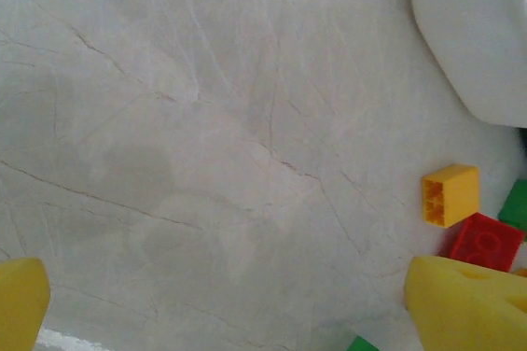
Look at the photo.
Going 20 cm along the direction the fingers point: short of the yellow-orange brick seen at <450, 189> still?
Nope
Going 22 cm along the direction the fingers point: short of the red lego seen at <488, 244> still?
Nope
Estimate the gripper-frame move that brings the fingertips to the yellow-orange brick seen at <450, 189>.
Right by 14.3 cm, then down by 5.6 cm, then forward by 12.3 cm
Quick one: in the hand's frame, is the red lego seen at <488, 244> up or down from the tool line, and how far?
Down by 9.7 cm
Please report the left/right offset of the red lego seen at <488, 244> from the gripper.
Right by 17.6 cm
